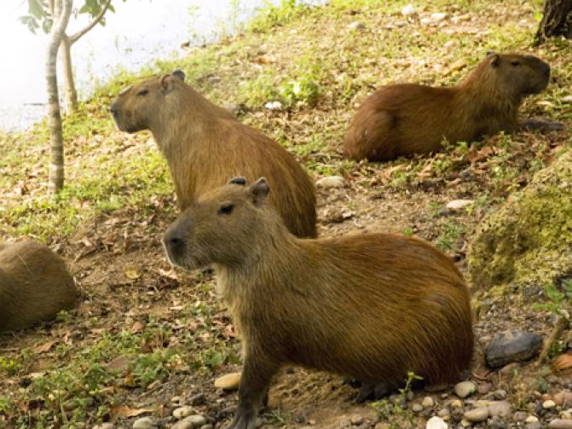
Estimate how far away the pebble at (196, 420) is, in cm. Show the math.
Endpoints: (184, 418), (206, 423)
Actual size ≈ 10.4 cm
Apparent size = √((206 − 184)² + (423 − 418)²) = 23 px
Focal length ≈ 770 px
Distance = focal length × actual size ÷ apparent size = 770 × 10.4 ÷ 23 = 348.2 cm
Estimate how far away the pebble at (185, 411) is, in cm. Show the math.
Endpoints: (172, 416), (192, 408)
Actual size ≈ 10.2 cm
Apparent size = √((192 − 172)² + (416 − 408)²) = 22 px
Distance = focal length × actual size ÷ apparent size = 770 × 10.2 ÷ 22 = 357.0 cm
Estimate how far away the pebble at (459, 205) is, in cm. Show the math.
Endpoints: (445, 207), (473, 201)
Actual size ≈ 19.4 cm
Apparent size = √((473 − 445)² + (207 − 201)²) = 29 px
Distance = focal length × actual size ÷ apparent size = 770 × 19.4 ÷ 29 = 515.1 cm
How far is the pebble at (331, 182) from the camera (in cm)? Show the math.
Endpoints: (315, 182), (344, 180)
Actual size ≈ 23.7 cm
Apparent size = √((344 − 315)² + (182 − 180)²) = 29 px
Distance = focal length × actual size ÷ apparent size = 770 × 23.7 ÷ 29 = 629.3 cm
